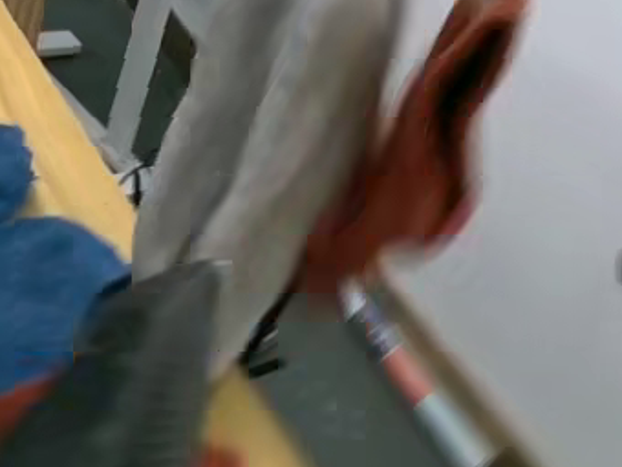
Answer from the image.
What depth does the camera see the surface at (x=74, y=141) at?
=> about 38.0 centimetres
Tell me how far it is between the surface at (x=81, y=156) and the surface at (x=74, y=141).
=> about 1.2 centimetres
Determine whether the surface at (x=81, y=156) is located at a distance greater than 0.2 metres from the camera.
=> yep
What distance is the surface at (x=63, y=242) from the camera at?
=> about 31.8 centimetres
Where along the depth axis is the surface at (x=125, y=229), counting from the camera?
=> about 34.8 centimetres
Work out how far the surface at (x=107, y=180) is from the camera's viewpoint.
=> about 36.7 centimetres
